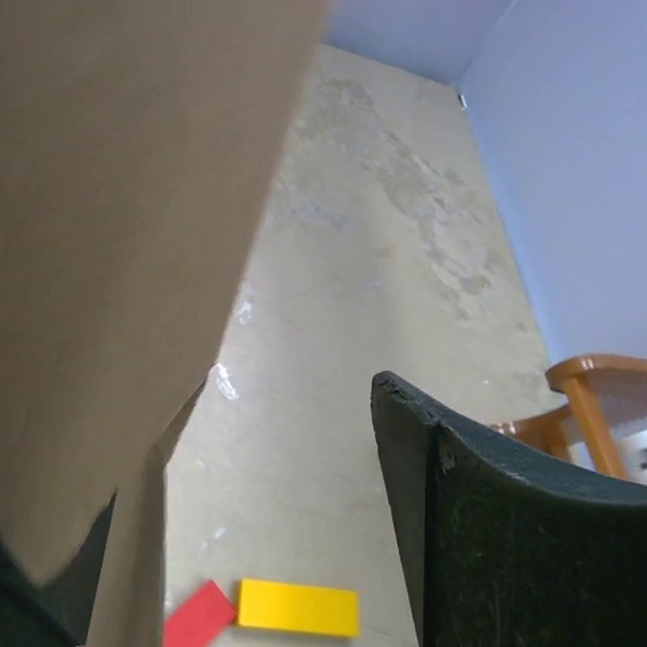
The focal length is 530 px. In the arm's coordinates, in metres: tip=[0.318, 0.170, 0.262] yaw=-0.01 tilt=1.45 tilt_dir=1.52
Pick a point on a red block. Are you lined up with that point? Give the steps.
Red block: pixel (208, 612)
Where the gripper would land, going straight down: (127, 540)
Gap right in the picture ≈ 0.054 m
Gap up in the picture ≈ -0.042 m
Picture right, in the arm's axes = (cos(yaw), sin(yaw)) = (cos(-0.01), sin(-0.01)) = (1.000, -0.010)
Picture up, in the arm's axes = (-sin(yaw), cos(yaw)) = (0.010, 1.000)
Move = gap right · picture right + gap up · picture up = 0.054 · (1.000, -0.010) + (-0.042) · (0.010, 1.000) = (0.054, -0.043) m
New position = tip + move = (0.318, 0.170) + (0.054, -0.043) = (0.372, 0.127) m
Distance to move = √(0.054² + (-0.043)²) = 0.069 m
Lined up (within 0.02 m)? 0.069 ≥ 0.02, so no
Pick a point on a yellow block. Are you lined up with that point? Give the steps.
Yellow block: pixel (271, 605)
Where the gripper would land, going straight down: (127, 540)
Gap right in the picture ≈ 0.097 m
Gap up in the picture ≈ -0.037 m
Picture right, in the arm's axes = (cos(yaw), sin(yaw)) = (cos(-0.01), sin(-0.01)) = (1.000, -0.010)
Picture up, in the arm's axes = (-sin(yaw), cos(yaw)) = (0.010, 1.000)
Move = gap right · picture right + gap up · picture up = 0.097 · (1.000, -0.010) + (-0.037) · (0.010, 1.000) = (0.097, -0.038) m
New position = tip + move = (0.318, 0.170) + (0.097, -0.038) = (0.415, 0.132) m
Distance to move = √(0.097² + (-0.038)²) = 0.104 m
Lined up (within 0.02 m)? 0.104 ≥ 0.02, so no
